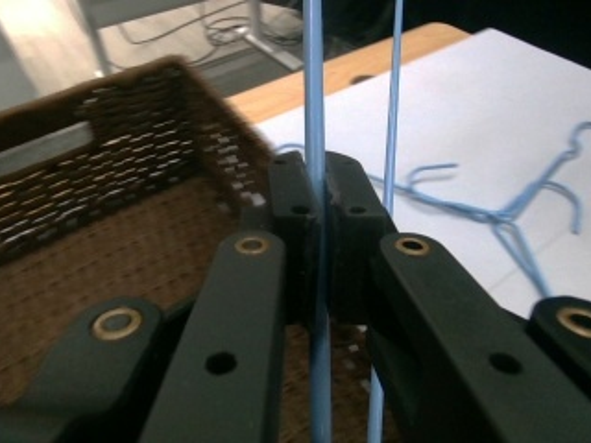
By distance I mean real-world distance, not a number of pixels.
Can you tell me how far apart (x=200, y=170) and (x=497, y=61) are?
0.453m

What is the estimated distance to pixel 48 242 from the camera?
13.43 inches

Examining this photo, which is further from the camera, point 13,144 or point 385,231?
point 13,144

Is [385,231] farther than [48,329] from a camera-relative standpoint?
No

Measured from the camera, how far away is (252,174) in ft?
0.978

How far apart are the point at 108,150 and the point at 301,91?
29.1cm

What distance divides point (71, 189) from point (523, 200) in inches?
16.61

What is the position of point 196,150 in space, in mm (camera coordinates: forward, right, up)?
(391, -97, 70)

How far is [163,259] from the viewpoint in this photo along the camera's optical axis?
1.099 feet

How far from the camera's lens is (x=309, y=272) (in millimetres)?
91

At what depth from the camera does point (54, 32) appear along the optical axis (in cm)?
202.9

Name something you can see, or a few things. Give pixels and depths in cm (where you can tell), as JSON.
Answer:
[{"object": "blue wire", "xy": [314, 83]}, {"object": "basket", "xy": [30, 185], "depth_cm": 32.1}]

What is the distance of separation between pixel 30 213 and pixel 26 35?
2.226 metres

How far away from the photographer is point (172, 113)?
35.9cm

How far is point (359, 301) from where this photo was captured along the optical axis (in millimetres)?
92

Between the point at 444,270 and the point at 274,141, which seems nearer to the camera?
the point at 444,270

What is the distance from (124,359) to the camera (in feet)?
0.183

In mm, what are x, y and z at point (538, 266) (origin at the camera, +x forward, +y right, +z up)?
(344, 205, -38)
